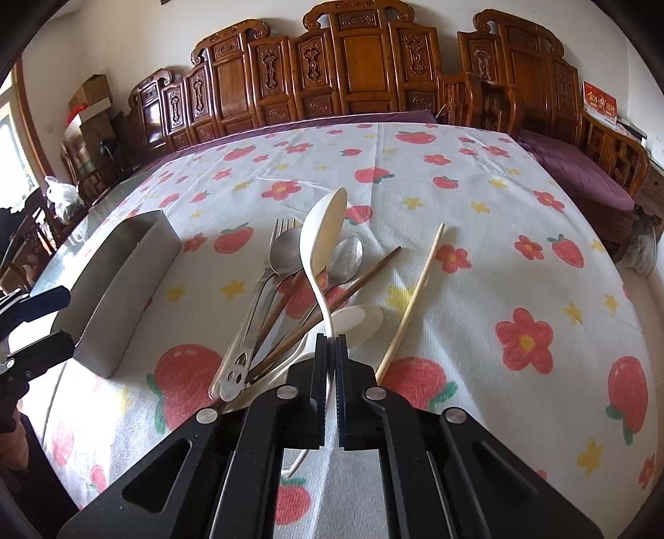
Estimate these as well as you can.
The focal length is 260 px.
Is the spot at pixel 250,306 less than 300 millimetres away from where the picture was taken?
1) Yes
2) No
1
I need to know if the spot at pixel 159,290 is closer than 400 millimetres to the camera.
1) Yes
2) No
1
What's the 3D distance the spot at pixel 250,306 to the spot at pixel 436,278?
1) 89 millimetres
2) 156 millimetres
2
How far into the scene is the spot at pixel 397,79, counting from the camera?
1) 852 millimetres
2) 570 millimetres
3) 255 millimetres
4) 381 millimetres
1
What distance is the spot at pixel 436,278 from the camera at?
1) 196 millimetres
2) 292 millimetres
1
